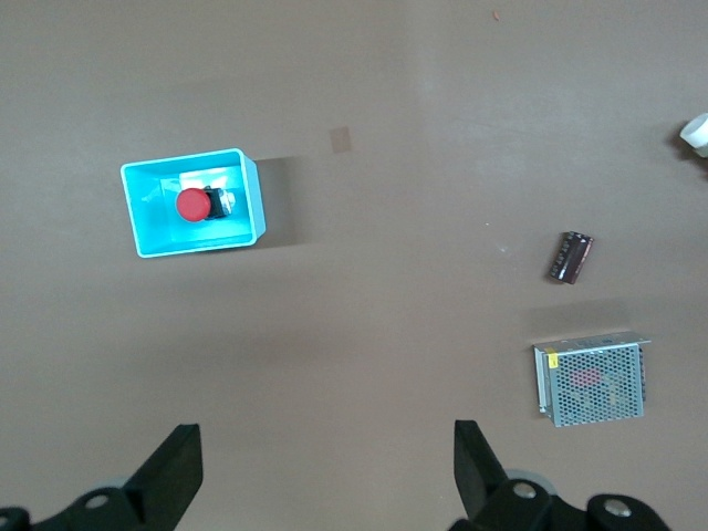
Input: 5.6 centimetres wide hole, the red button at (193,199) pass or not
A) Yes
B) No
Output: A
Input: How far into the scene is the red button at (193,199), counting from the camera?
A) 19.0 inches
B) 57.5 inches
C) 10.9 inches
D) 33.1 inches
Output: A
